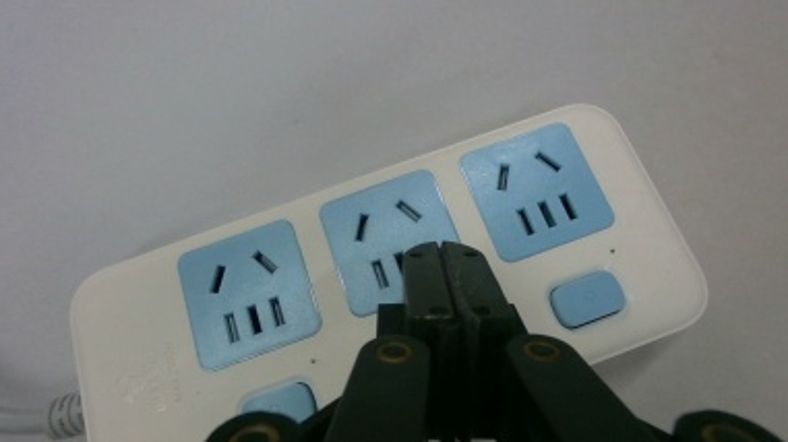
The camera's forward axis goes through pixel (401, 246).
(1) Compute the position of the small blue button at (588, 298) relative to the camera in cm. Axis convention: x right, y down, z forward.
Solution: [4.8, 1.3, 11.6]
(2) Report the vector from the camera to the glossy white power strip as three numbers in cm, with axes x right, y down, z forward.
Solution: [-6.3, 4.0, 11.6]
